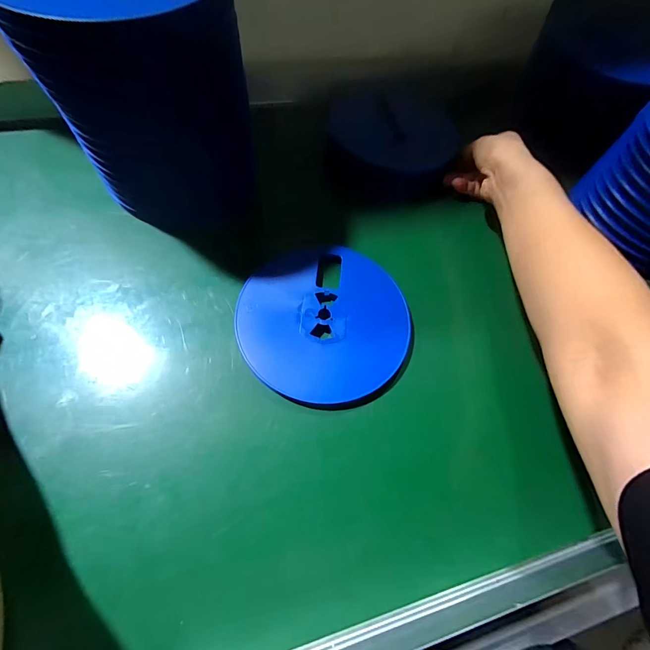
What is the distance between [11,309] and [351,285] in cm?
33.4

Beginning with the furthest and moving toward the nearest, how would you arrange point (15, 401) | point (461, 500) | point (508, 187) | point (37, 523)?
point (461, 500) → point (508, 187) → point (15, 401) → point (37, 523)

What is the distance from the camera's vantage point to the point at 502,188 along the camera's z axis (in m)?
0.349

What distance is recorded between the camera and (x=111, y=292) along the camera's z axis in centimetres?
33.0

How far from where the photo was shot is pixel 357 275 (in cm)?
35.3

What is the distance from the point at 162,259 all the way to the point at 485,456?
0.427 m

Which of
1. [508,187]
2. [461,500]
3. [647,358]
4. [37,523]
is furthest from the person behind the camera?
[461,500]

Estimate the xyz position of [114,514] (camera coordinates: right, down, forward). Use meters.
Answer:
(-0.162, 0.145, 0.250)

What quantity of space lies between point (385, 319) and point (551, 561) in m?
0.231

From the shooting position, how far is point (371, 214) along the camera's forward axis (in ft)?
1.655

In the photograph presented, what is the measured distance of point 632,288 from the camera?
0.776 ft

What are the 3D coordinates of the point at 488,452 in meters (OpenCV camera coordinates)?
(0.191, 0.150, 0.381)

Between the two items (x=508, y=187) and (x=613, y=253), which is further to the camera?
(x=508, y=187)

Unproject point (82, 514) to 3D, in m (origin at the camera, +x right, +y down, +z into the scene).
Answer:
(-0.184, 0.144, 0.247)

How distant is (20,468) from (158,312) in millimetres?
163

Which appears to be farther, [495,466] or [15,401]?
[495,466]

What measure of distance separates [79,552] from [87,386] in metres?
0.129

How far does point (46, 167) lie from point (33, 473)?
341 mm

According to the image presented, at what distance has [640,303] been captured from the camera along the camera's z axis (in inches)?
9.08

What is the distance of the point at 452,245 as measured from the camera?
1.484 ft

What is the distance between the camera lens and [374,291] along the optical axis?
34.4cm

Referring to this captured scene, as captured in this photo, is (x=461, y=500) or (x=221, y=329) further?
(x=461, y=500)

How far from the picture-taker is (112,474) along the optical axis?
10.36 inches
